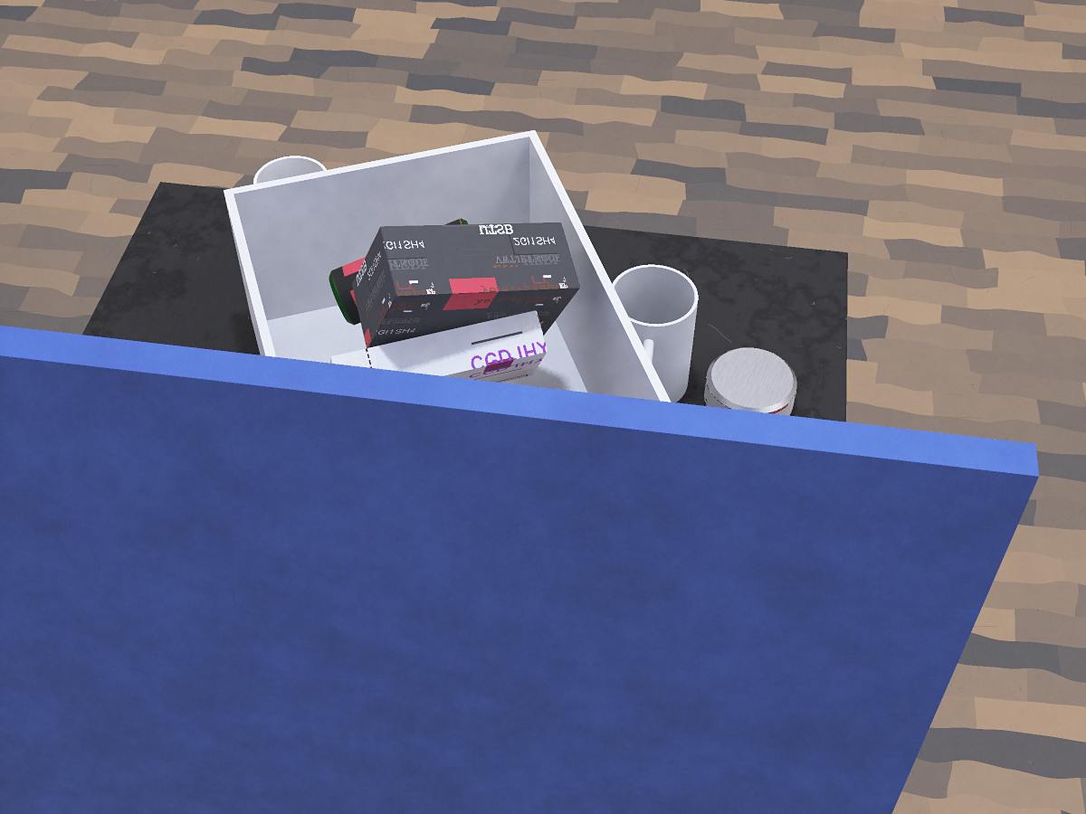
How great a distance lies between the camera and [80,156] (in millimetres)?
2608

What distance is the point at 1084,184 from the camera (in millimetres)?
2567

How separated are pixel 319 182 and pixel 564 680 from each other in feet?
2.05

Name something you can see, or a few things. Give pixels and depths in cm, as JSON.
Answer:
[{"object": "box", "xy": [462, 278], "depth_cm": 114.9}]

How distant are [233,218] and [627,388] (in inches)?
15.29

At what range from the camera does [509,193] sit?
1.39 metres

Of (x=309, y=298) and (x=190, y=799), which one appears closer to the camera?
(x=190, y=799)

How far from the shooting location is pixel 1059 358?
89.73 inches

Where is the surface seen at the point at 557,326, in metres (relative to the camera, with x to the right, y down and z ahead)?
(0.015, -0.080, 1.408)

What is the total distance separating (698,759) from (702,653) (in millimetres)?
129

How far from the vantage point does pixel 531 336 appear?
120.3 cm

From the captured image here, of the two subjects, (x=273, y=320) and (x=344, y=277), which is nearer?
(x=344, y=277)

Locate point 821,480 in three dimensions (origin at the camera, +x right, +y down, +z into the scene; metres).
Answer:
(0.135, 0.036, 0.680)

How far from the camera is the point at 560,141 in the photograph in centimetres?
264.4

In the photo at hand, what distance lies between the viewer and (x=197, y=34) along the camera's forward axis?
2868mm

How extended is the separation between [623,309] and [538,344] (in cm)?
7.9

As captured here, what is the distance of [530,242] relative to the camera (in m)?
1.19

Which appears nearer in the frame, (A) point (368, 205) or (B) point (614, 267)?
(A) point (368, 205)
